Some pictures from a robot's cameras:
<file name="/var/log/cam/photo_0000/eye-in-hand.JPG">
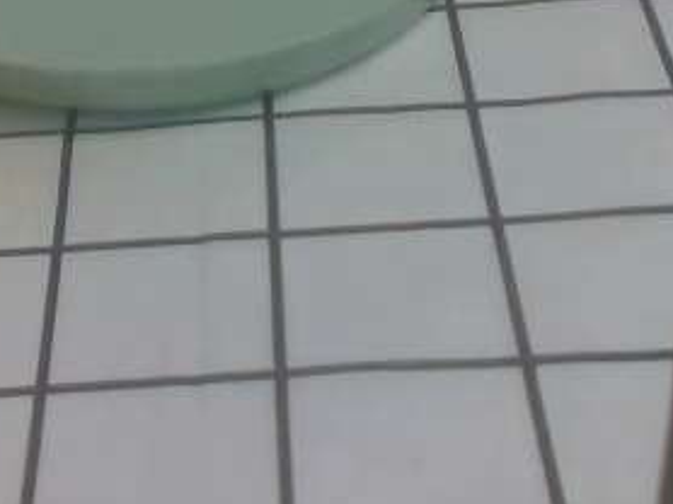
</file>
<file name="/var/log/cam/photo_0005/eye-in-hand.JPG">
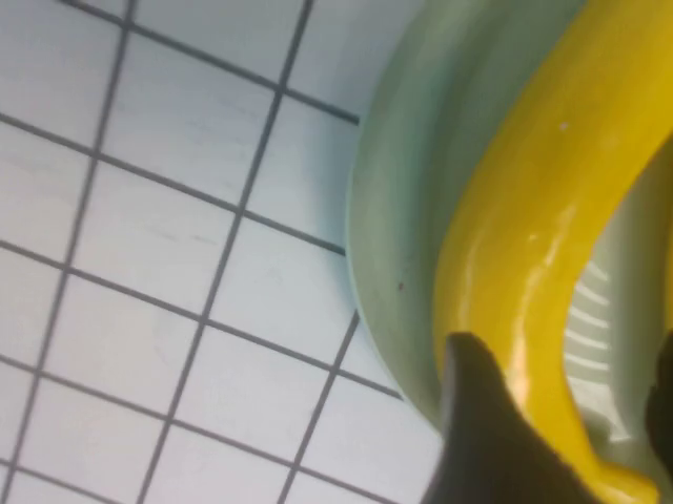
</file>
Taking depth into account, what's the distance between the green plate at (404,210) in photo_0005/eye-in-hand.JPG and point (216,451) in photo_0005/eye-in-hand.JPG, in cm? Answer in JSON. {"result_cm": 11.6}
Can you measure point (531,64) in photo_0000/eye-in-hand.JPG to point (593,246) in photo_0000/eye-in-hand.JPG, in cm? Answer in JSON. {"result_cm": 6.6}
